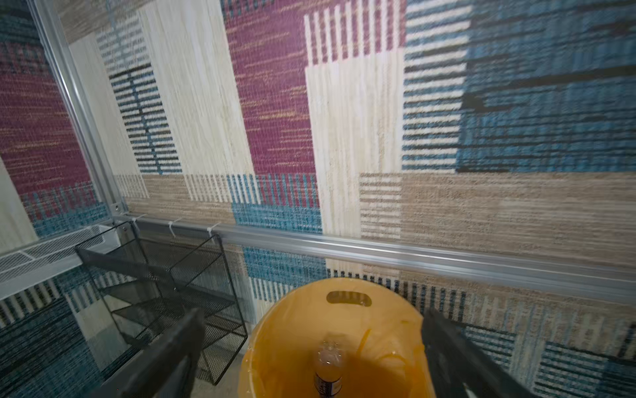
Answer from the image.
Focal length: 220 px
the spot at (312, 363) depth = 44.2 centimeters.
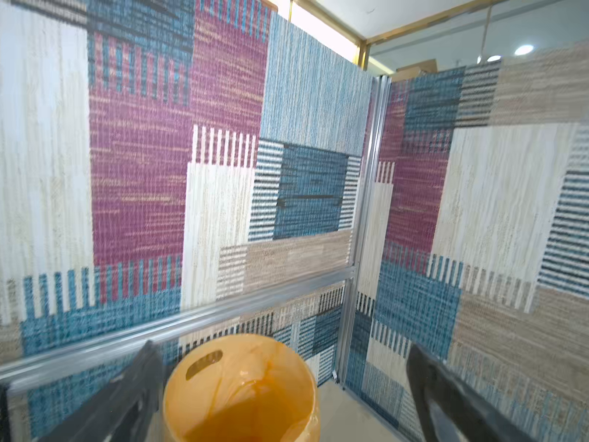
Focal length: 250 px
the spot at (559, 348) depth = 51.8 centimeters.
